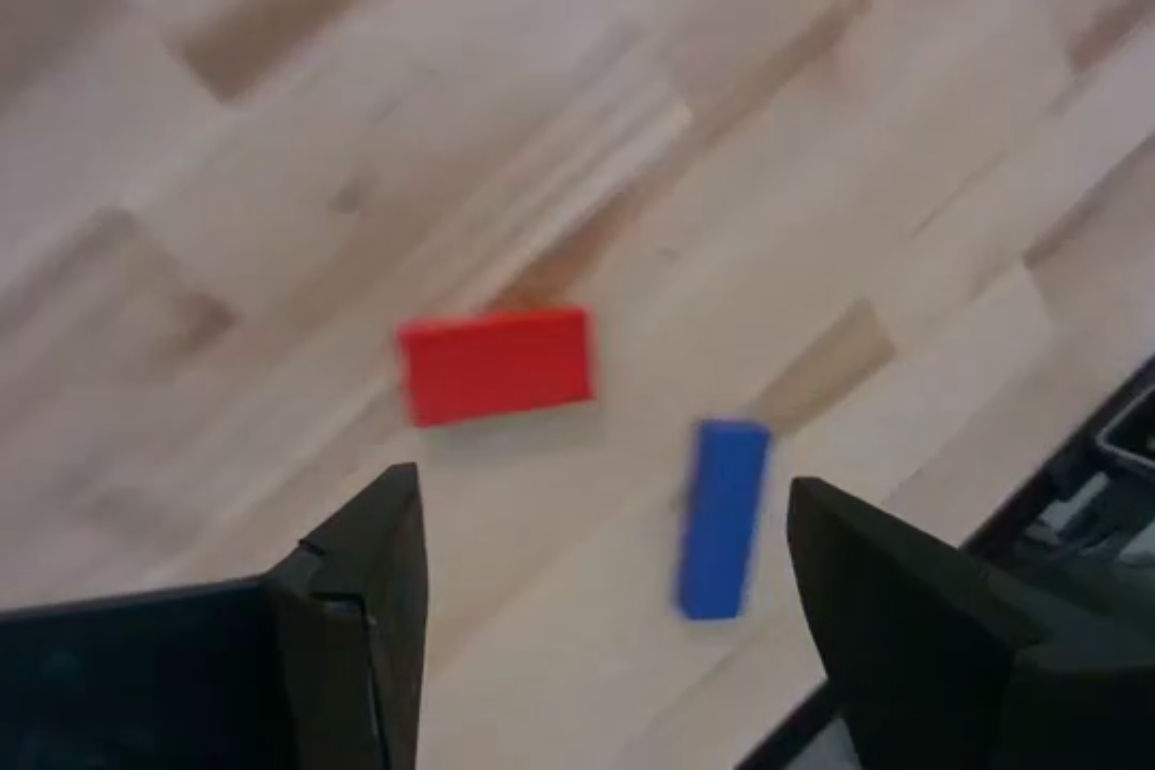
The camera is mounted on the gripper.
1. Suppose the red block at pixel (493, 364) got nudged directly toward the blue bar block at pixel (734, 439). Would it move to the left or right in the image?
Right.
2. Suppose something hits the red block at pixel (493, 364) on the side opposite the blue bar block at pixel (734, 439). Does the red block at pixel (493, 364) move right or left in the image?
Right.
